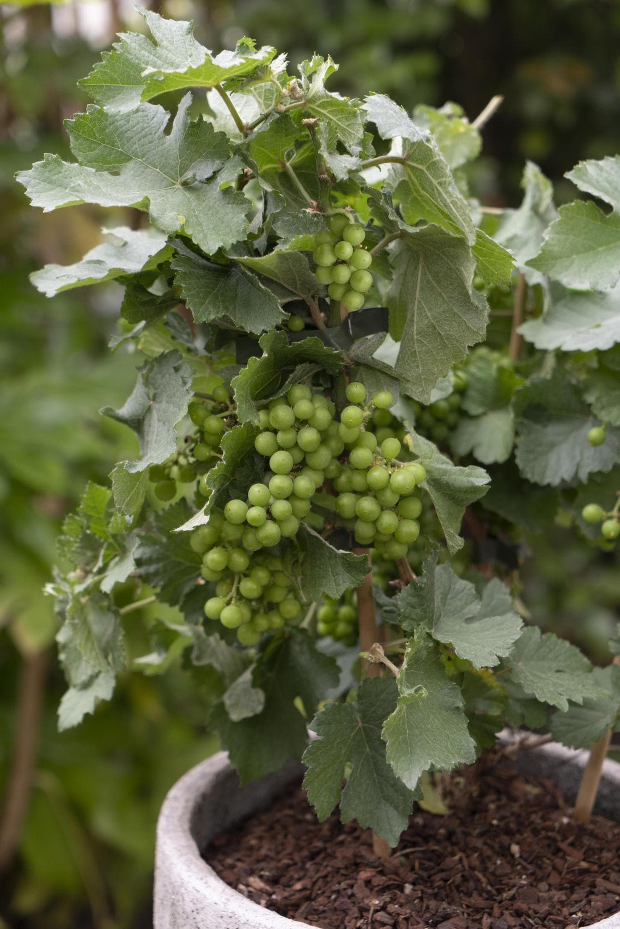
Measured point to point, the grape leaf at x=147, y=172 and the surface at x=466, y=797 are twenty inches apart.
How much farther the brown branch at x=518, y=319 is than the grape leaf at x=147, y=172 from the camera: nine inches.
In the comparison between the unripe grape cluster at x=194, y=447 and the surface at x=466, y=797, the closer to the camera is the unripe grape cluster at x=194, y=447.
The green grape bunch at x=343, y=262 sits thirty-one inches from the camera.
